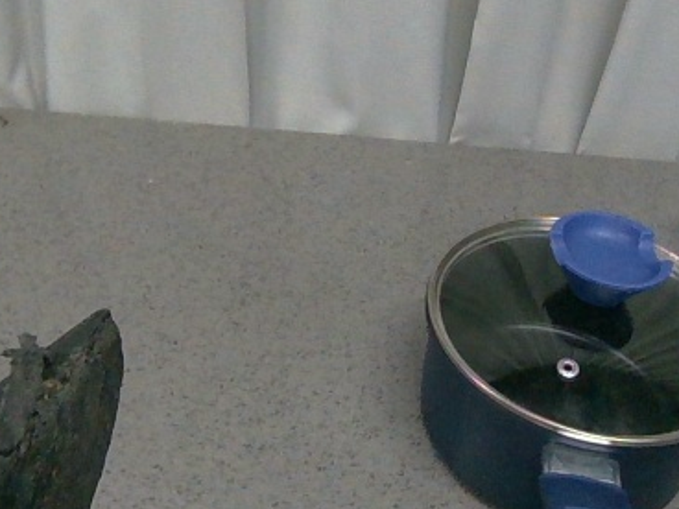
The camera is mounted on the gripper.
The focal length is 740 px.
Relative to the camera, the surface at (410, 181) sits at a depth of 65.9 cm.
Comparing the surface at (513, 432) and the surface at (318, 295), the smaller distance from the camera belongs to the surface at (513, 432).
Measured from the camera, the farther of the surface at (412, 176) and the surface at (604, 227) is the surface at (412, 176).
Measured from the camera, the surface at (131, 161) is 66.5 cm away.
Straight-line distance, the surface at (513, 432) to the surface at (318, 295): 21.1 cm.
